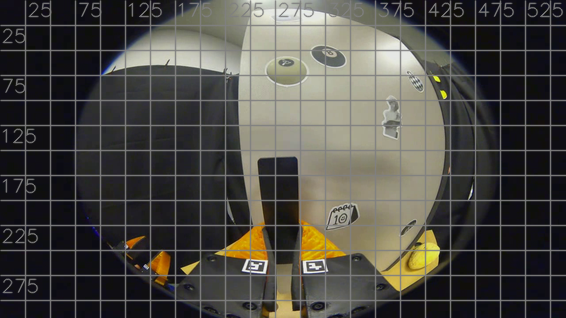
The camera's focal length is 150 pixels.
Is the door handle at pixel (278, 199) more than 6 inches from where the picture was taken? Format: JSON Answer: {"value": false}
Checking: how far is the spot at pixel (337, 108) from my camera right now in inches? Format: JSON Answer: {"value_in": 5}
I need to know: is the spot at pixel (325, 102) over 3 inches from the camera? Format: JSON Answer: {"value": true}
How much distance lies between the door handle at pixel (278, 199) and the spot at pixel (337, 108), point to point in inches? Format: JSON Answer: {"value_in": 4}
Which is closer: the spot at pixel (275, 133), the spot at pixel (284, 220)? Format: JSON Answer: {"value": "spot at pixel (284, 220)"}
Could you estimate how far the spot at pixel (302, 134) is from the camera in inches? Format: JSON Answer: {"value_in": 5}
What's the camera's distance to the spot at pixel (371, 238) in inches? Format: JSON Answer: {"value_in": 5}
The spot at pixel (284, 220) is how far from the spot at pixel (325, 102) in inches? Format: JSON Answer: {"value_in": 5}
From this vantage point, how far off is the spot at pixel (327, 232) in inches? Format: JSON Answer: {"value_in": 5}
